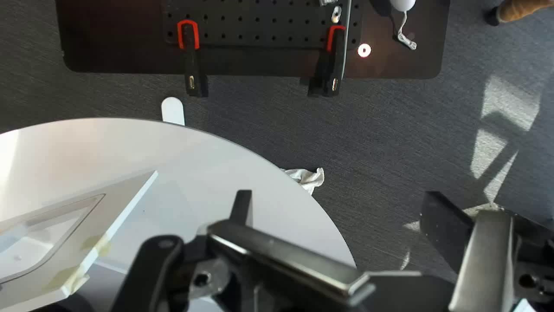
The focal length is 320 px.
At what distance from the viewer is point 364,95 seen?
1.434 metres

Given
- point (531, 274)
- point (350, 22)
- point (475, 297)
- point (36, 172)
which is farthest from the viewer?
point (36, 172)

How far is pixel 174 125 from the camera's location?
56.8cm

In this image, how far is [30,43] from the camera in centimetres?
121.2

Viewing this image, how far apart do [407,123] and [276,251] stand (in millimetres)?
1543

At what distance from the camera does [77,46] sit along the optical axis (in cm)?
47.8

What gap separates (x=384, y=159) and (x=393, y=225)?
1.216 ft

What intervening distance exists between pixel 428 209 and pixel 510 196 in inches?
75.85

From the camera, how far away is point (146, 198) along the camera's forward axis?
58.9cm

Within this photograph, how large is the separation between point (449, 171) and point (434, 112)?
1.071 ft

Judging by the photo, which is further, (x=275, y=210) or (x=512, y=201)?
(x=512, y=201)

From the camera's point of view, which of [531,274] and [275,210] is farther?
[275,210]

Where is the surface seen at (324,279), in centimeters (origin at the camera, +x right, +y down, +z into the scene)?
(1.2, 3.2, 8.4)

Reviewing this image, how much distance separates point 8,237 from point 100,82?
95.2 centimetres

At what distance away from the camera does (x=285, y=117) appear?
1.403 m

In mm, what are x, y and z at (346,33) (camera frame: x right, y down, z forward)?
(106, -195, 497)

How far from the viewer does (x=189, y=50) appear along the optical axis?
466mm

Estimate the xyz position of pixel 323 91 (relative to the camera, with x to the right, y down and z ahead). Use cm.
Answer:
(7.3, -10.9, 52.2)

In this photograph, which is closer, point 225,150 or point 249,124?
point 225,150

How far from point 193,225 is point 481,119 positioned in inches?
59.85

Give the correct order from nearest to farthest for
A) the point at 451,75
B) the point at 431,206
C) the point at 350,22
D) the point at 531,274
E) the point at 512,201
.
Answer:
the point at 531,274 → the point at 431,206 → the point at 350,22 → the point at 451,75 → the point at 512,201

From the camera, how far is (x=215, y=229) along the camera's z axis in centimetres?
11.9

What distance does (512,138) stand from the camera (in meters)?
1.599
